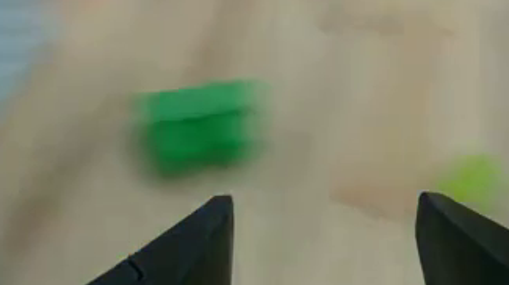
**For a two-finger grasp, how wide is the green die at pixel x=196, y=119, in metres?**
0.058 metres.

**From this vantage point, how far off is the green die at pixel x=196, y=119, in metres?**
0.260 metres.

